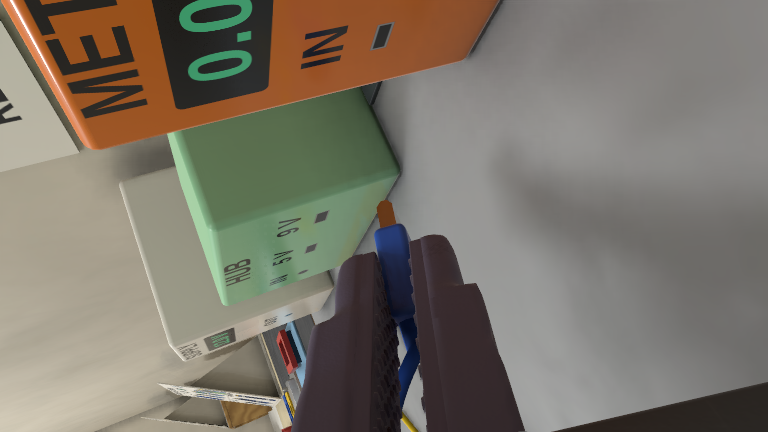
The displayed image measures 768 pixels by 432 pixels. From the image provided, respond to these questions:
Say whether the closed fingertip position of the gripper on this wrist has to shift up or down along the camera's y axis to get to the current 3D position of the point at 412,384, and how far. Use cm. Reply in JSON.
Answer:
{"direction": "down", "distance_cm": 9.4}

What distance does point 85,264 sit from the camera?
0.682m

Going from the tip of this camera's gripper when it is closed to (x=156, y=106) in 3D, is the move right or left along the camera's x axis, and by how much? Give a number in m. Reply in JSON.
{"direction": "left", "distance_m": 0.063}

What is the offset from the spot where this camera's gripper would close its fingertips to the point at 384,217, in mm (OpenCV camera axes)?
(-5, -16, 3)

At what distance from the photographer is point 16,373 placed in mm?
1007

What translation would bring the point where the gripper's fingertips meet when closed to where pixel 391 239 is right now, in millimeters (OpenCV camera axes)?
(-3, -10, -3)

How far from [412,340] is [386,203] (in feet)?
0.129

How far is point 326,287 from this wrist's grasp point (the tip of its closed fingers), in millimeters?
331

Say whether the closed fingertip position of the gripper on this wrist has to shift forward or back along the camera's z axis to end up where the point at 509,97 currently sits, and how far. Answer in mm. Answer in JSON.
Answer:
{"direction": "forward", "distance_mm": 24}

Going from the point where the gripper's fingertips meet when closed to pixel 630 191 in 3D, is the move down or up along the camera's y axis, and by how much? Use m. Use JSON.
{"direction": "up", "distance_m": 0.023}

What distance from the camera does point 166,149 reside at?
20.24 inches

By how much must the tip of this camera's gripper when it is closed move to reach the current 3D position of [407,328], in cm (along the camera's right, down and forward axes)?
(0.1, 1.2, -1.1)

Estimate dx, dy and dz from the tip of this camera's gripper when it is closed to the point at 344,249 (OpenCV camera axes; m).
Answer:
(-0.031, 0.006, 0.214)

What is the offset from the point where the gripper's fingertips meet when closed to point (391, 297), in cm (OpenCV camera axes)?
(-0.3, 0.4, -1.1)

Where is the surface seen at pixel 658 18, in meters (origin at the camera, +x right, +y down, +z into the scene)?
(0.059, -0.043, 0.120)

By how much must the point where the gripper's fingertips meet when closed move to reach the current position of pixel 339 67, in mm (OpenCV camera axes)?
(-18, -59, 8)

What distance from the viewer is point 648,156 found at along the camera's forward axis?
13.3 centimetres

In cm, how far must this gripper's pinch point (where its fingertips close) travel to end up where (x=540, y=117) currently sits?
6.3
